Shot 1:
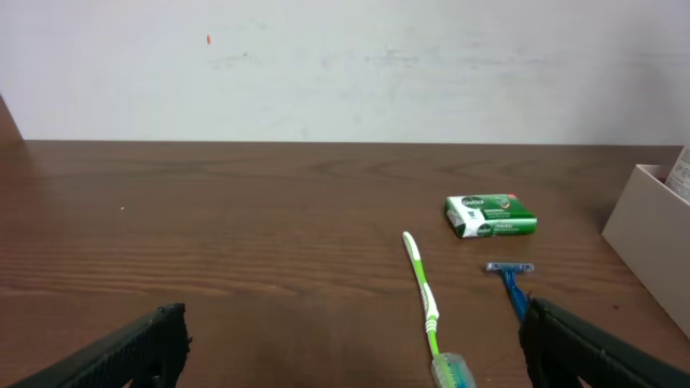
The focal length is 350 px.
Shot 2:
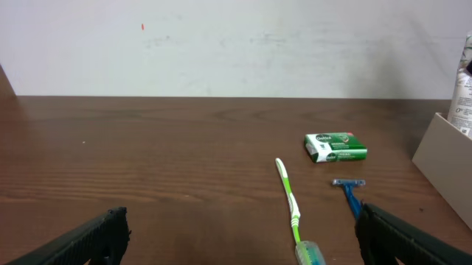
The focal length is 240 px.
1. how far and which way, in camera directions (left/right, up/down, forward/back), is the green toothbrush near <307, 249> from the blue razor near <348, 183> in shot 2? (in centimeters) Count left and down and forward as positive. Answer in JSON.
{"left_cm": 8.5, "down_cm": 5.0, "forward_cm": -9.0}
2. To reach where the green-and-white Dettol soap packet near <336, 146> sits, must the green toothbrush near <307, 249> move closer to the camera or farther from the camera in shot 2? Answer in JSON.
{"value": "farther"}
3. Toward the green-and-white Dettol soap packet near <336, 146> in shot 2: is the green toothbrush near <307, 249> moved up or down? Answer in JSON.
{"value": "up"}
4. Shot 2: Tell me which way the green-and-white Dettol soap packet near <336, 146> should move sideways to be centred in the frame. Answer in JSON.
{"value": "left"}
